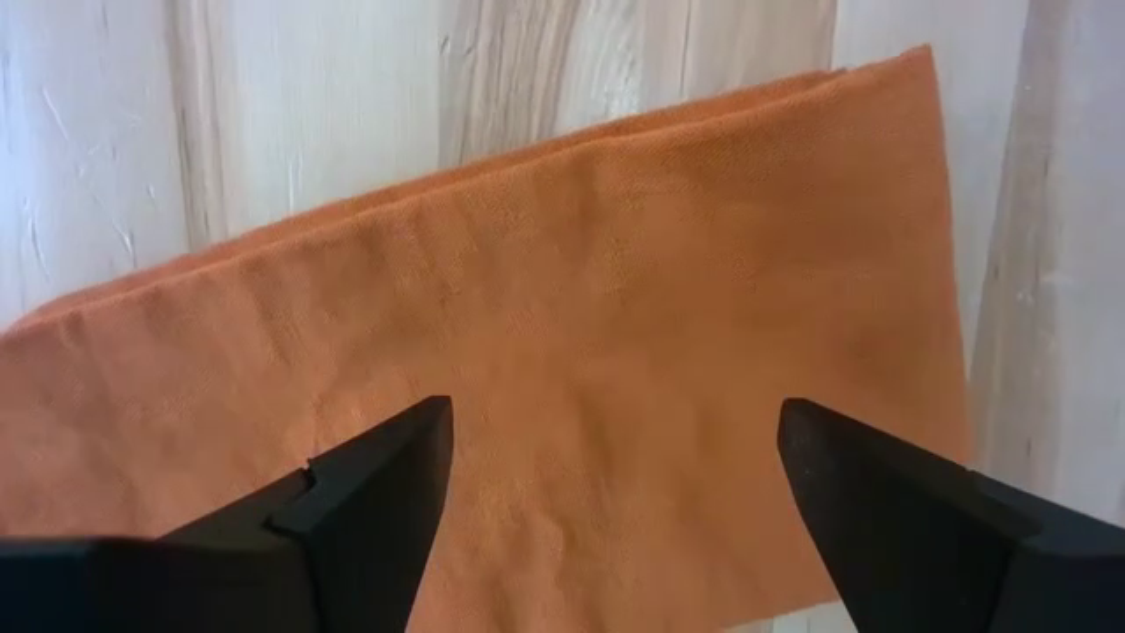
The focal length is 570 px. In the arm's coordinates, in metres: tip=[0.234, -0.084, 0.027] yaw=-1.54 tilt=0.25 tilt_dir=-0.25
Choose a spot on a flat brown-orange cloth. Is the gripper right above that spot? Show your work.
Flat brown-orange cloth: pixel (580, 352)
Spot straight below the gripper: (605, 396)
Gap right in the picture ≈ -0.006 m
Gap up in the picture ≈ 0.010 m
Picture right, in the arm's axes = (cos(yaw), sin(yaw)) = (cos(-1.54), sin(-1.54)) = (0.031, -1.000)
Picture up, in the arm's axes = (-sin(yaw), cos(yaw)) = (1.000, 0.031)
Move = gap right × picture right + gap up × picture up = -0.006 × (0.031, -1.000) + 0.010 × (1.000, 0.031) = (0.010, 0.006) m
Goal = tip + move = (0.234, -0.084) + (0.010, 0.006) = (0.244, -0.078) m
Length of the move = √(0.010² + 0.006²) = 0.012 m
Lined up (within 0.02 m)? 0.012 < 0.02, so yes
